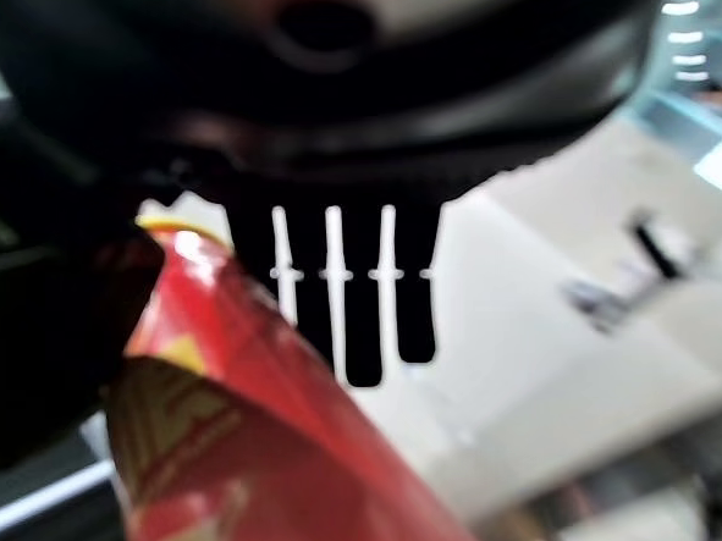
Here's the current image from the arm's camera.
- Estimate the camera's range to the point at (243, 307).
- It's 7.9 centimetres away.
- I need to know: is the point at (211, 264) over 20 centimetres from the camera?
- No
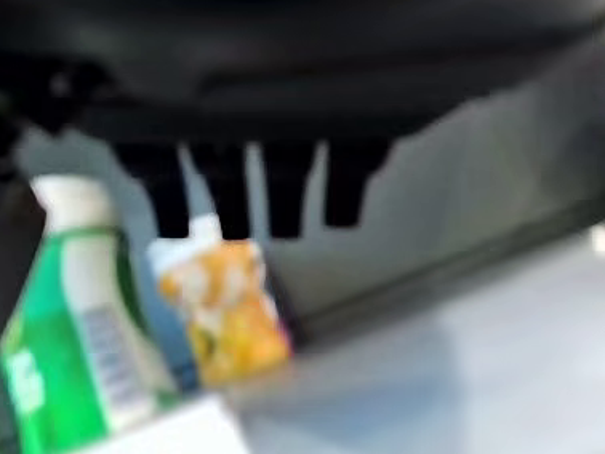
- Estimate the camera's range to the point at (293, 437).
- It's 8.8 centimetres away.
- I need to know: is the point at (392, 131) over 4 centimetres from the camera?
- Yes
